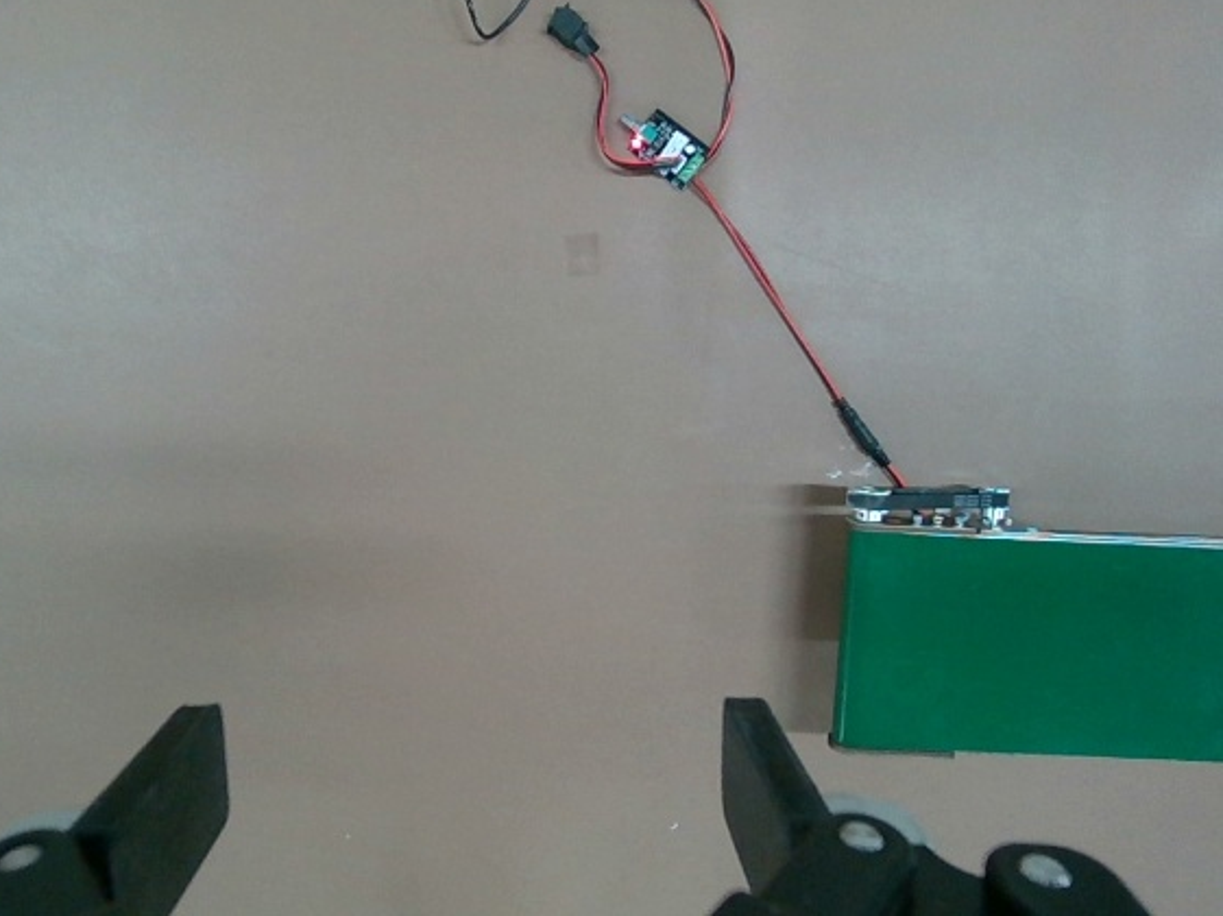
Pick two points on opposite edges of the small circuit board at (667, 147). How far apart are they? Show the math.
True size ~ 6.3 cm
Endpoints: (629, 116), (698, 173)
Size in the image = sqrt((698 - 629)**2 + (173 - 116)**2) = 89 px
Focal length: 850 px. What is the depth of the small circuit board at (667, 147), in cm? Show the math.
Depth = focal length * true size / size in the image = 850 * 6.3 / 89 = 60.2 cm
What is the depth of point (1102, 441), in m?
0.616
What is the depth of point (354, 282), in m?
0.606
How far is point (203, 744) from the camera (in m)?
0.141
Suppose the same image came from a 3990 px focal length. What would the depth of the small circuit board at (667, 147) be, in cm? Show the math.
Depth = focal length * true size / size in the image = 3990 * 6.3 / 89 = 282.4 cm
